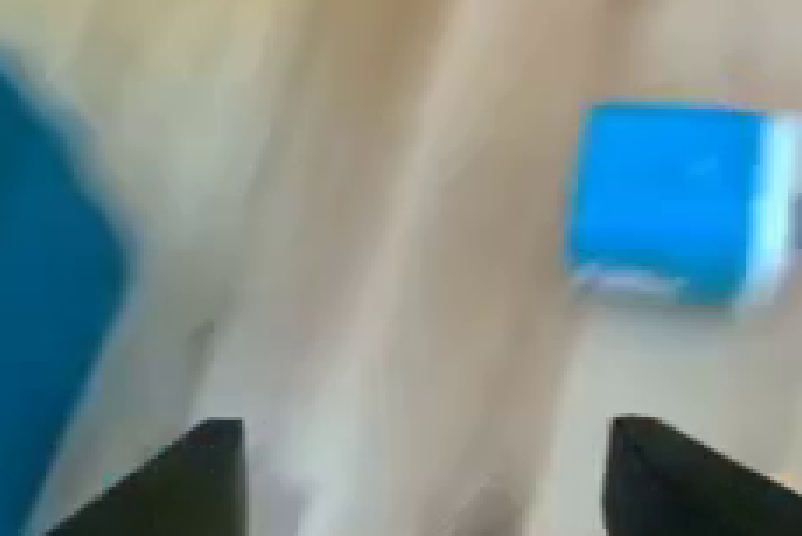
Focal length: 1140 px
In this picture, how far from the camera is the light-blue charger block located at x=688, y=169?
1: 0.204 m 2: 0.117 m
1

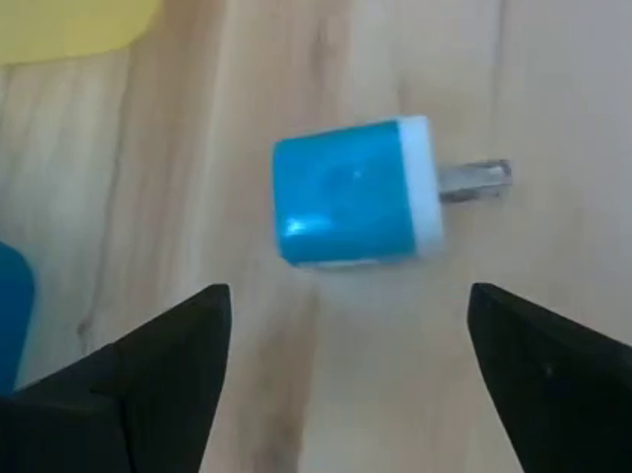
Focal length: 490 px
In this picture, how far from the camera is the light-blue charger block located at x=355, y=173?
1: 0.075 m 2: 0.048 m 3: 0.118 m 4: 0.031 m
3

